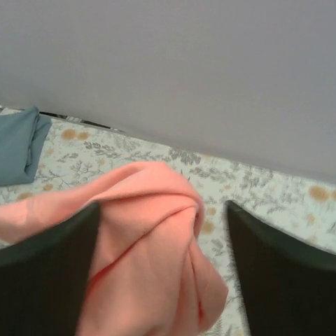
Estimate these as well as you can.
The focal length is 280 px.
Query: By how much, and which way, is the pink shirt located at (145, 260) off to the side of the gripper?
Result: left 0.3 in
